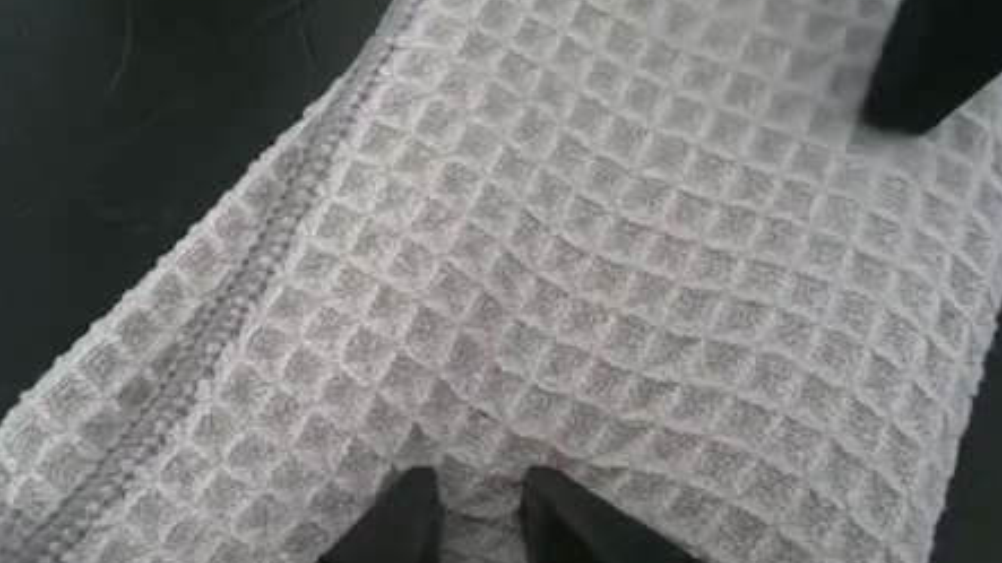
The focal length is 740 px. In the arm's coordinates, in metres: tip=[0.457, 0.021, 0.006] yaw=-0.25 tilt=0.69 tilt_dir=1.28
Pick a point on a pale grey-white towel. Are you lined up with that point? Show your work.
Pale grey-white towel: pixel (595, 304)
Going straight down, the gripper lands at: (481, 511)
Offset right in the picture ~ 0.020 m
Offset up in the picture ~ 0.034 m
Picture right, in the arm's axes = (cos(yaw), sin(yaw)) = (cos(-0.25), sin(-0.25)) = (0.969, -0.247)
Picture up, in the arm's axes = (-sin(yaw), cos(yaw)) = (0.247, 0.969)
Move = offset right * picture right + offset up * picture up = 0.020 * (0.969, -0.247) + 0.034 * (0.247, 0.969) = (0.028, 0.028) m
Goal = tip + move = (0.457, 0.021) + (0.028, 0.028) = (0.485, 0.049) m
Distance to move = sqrt(0.028**2 + 0.028**2) = 0.040 m
Lined up (within 0.02 m)? 0.040 >= 0.02, so no
